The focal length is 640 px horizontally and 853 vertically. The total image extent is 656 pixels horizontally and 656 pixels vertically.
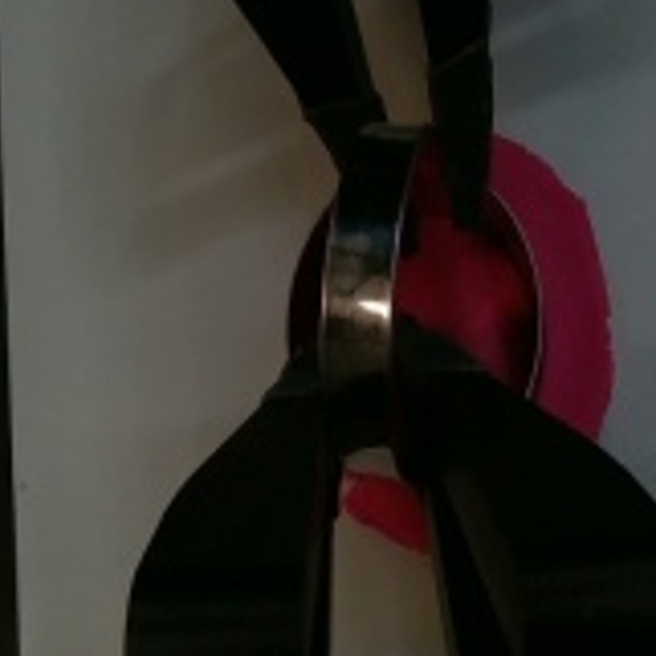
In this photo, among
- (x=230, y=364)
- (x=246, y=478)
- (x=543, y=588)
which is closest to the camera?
(x=543, y=588)

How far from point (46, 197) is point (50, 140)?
14mm

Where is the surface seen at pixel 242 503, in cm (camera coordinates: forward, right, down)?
(8.7, -1.2, 1.8)

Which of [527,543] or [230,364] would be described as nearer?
[527,543]

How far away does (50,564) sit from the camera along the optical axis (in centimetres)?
19.2

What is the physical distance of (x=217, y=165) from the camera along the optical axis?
18.5 centimetres

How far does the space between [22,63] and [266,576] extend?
0.18 m

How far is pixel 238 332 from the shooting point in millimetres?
179

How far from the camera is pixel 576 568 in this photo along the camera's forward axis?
0.07m

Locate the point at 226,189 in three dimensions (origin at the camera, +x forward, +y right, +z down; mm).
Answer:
(184, -29, -30)

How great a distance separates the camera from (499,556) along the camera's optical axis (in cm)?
8.0

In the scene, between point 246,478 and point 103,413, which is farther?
point 103,413

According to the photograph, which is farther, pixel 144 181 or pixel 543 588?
pixel 144 181

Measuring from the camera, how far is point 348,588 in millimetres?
165

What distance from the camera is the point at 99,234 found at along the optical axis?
0.19 meters

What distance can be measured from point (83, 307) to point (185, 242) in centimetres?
3.7

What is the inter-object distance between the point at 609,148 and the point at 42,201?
16.5cm

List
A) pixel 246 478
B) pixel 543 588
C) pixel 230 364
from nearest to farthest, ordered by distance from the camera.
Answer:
pixel 543 588
pixel 246 478
pixel 230 364

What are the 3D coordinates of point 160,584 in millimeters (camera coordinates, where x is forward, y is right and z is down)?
(74, -19, 22)

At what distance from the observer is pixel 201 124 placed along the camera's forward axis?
187mm

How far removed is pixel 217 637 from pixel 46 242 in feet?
0.51

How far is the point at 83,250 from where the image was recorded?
0.20 meters

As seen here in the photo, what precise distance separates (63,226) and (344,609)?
121 mm
